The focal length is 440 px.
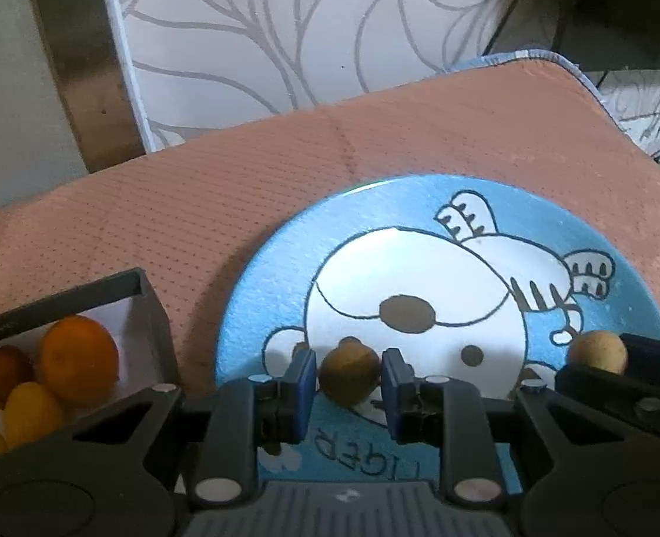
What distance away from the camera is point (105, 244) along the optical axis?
24.7 cm

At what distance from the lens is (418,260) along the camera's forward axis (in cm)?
22.7

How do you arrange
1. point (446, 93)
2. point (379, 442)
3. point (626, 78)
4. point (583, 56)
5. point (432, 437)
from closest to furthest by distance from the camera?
1. point (432, 437)
2. point (379, 442)
3. point (446, 93)
4. point (583, 56)
5. point (626, 78)

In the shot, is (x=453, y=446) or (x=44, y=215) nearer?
(x=453, y=446)

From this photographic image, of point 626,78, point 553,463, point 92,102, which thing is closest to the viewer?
point 553,463

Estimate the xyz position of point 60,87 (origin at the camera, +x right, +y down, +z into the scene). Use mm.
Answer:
(-214, -139, 278)

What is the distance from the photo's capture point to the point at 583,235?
0.21 meters

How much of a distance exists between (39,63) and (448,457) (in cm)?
36.2

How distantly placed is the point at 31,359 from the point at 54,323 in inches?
1.21

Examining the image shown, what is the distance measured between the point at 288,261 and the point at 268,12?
286 mm

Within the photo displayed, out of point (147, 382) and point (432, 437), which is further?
point (147, 382)

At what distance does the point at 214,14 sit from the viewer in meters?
0.34

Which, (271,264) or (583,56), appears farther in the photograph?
(583,56)

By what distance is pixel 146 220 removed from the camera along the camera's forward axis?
260mm

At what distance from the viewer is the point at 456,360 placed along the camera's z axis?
194 mm

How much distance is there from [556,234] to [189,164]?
242 millimetres

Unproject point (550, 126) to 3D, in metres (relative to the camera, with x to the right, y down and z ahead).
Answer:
(0.192, -0.124, 0.336)

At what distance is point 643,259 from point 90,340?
0.32 m

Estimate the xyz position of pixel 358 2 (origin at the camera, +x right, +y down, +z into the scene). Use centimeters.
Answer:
(2.7, -26.8, 38.5)

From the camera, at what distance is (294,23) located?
381 millimetres

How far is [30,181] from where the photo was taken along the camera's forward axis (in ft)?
1.06

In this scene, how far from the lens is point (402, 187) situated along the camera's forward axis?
23.1 cm

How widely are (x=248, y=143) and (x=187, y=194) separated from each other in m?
0.07
